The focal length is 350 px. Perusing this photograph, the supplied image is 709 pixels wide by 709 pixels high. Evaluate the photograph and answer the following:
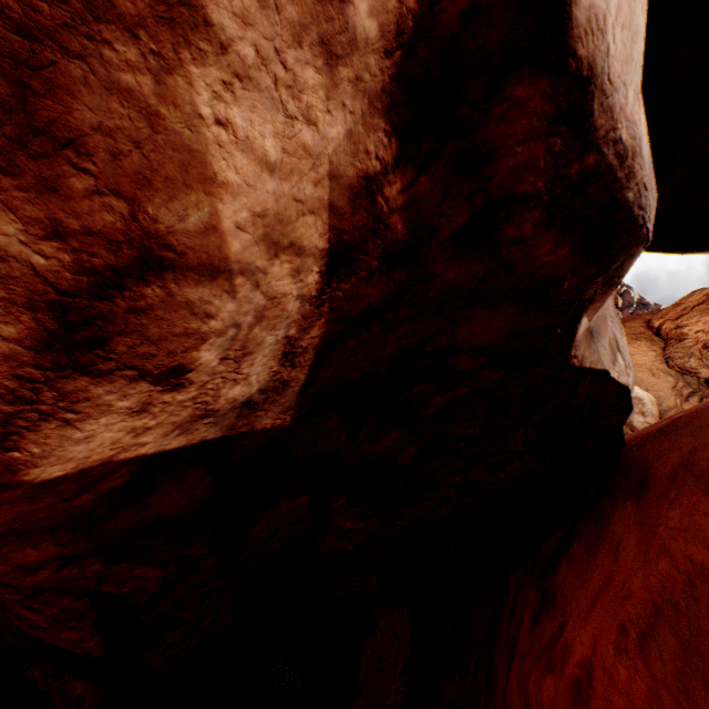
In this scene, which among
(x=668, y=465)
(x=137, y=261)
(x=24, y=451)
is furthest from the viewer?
(x=668, y=465)

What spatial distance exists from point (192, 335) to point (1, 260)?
0.75 metres

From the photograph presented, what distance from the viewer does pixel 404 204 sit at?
2.20 m

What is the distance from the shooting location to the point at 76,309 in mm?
1548

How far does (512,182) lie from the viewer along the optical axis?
2.25 meters

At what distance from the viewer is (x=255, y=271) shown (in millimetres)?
1825

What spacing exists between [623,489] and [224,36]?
4.10m

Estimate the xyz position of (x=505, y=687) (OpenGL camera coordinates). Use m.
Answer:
(1.41, -3.10, -3.30)

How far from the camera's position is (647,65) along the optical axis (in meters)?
3.47

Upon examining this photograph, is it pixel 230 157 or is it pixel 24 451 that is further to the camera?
pixel 24 451

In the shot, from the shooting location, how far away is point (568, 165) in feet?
7.46

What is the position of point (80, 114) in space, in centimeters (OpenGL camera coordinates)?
(-92, 80, -119)

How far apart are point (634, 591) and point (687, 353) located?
141 feet

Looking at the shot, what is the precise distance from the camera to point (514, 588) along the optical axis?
3.90 meters

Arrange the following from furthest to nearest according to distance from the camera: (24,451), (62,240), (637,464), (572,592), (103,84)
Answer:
(637,464), (572,592), (24,451), (62,240), (103,84)

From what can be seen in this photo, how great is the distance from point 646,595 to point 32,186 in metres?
3.54

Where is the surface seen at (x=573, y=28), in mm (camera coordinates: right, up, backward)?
(1126, 1680, -1825)

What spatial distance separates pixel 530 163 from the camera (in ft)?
7.22

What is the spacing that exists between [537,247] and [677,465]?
1857 millimetres

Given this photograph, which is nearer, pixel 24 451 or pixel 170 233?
pixel 170 233

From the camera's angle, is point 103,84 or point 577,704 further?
point 577,704

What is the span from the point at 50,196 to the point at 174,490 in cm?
247

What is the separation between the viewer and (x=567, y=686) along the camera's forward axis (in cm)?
215
